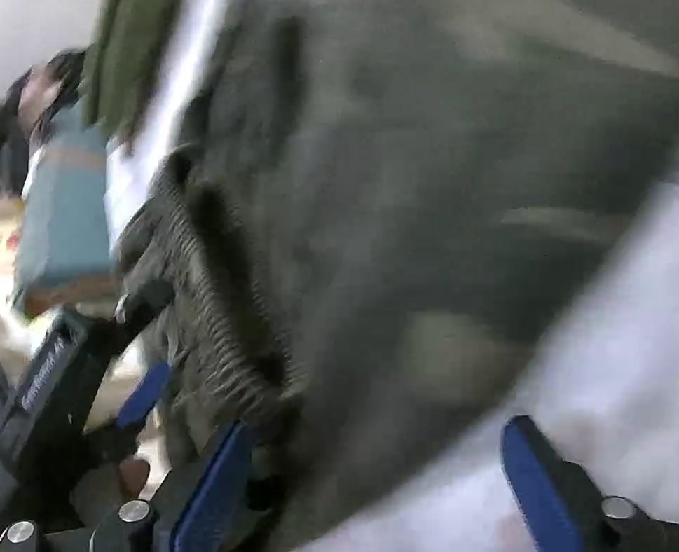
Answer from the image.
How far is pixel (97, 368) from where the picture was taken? ~15.7 cm
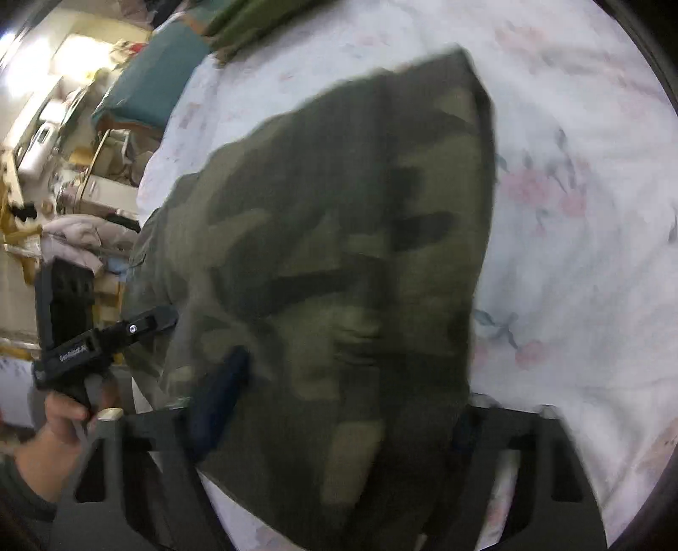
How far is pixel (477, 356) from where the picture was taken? ~9.5 cm
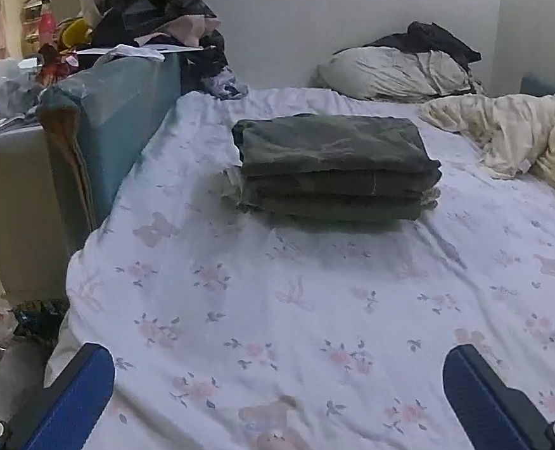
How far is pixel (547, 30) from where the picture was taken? ~119.6 cm
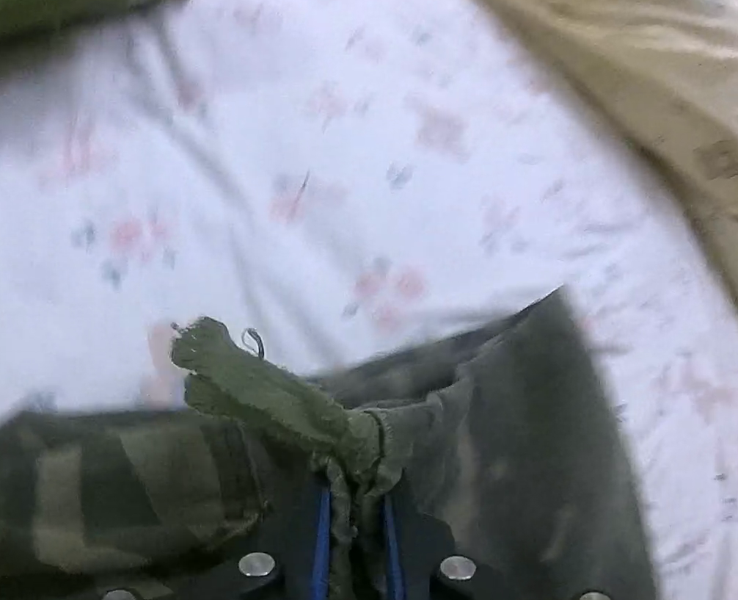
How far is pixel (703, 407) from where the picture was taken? ~31.5 cm
